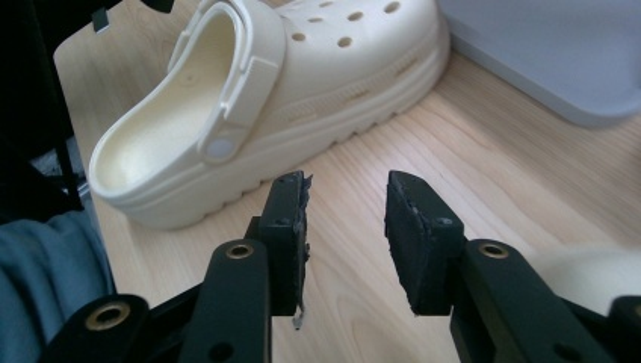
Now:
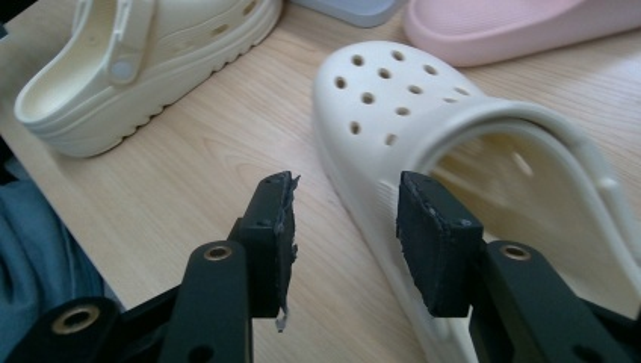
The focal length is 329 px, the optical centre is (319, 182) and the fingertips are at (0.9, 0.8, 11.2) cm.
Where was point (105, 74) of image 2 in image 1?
[197, 152]
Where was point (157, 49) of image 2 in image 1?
[271, 120]
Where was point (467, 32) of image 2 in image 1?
out of view
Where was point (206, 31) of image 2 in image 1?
[339, 97]
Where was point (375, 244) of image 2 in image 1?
out of view
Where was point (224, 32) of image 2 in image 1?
[362, 98]
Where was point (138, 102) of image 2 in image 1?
[231, 178]
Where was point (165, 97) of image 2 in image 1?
[265, 172]
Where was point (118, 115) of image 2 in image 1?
[205, 193]
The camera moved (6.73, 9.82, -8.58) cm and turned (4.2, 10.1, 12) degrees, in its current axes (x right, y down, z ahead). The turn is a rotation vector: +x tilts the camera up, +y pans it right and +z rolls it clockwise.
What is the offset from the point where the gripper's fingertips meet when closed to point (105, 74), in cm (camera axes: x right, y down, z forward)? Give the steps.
In image 1: (197, 152)
Lens distortion: small
With the camera's turn undone = (197, 152) rotated by (-4.2, -10.1, -12) degrees = (125, 209)
Parallax in y = 209 - 74 = 135 px
Pixels from centre = 209 - 182 = 27 px
Depth = (focal length * move down - pixels from centre * move ahead) / parallax = (329 * 9.82 - 27 * (-8.58)) / 135 = (3230.78 - (-231.66)) / 135 = 3462.44 / 135 = 25.6 cm
Right of the camera = (x - centre x) * depth / focal length = (105 - 319) * 25.6 / 329 = -16.7 cm
Down from the camera = (y - centre y) * depth / focal length = (74 - 182) * 25.6 / 329 = -8.4 cm
Offset = (right, down, depth) - fingertips = (-16.7, -8.4, 25.6) - (0.9, 0.8, 11.2) = (-17.6, -9.2, 14.4) cm
If I closed now, would that point be between the fingertips? no
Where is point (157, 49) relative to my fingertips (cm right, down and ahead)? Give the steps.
In image 1: (271, 120)
Lens distortion: small
With the camera's turn undone = (271, 120) rotated by (-4.2, -10.1, -12) degrees = (201, 160)
Parallax in y = 160 - 49 = 111 px
Pixels from centre = 160 - 182 = -22 px
Depth = (focal length * move down - pixels from centre * move ahead) / parallax = (329 * 9.82 - (-22) * (-8.58)) / 111 = (3230.78 - 188.76) / 111 = 3042.02 / 111 = 27.4 cm
Right of the camera = (x - centre x) * depth / focal length = (157 - 319) * 27.4 / 329 = -13.5 cm
Down from the camera = (y - centre y) * depth / focal length = (49 - 182) * 27.4 / 329 = -11.1 cm
Offset = (right, down, depth) - fingertips = (-13.5, -11.1, 27.4) - (0.9, 0.8, 11.2) = (-14.4, -11.9, 16.2) cm
If I closed now, would that point be between the fingertips? no
